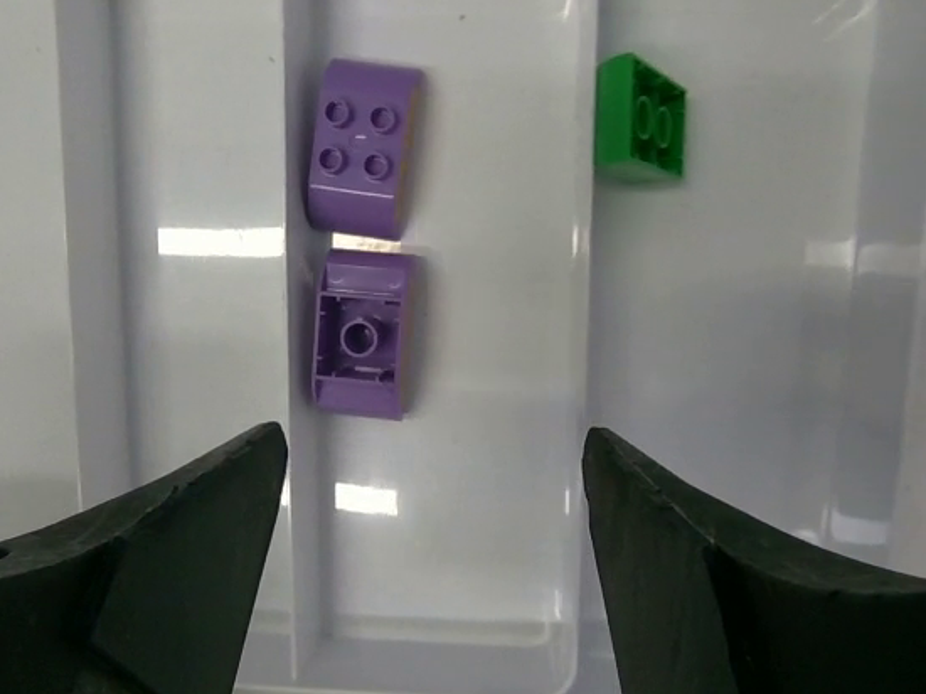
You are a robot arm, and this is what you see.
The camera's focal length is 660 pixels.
From the camera's view, if the gripper moved a little leftward, would the space between it and the green brick at (637,103) get smaller or larger? larger
Asked which side of the small purple brick at (357,194) the green brick at (637,103) is on, which answer would be a lie, left or right? left
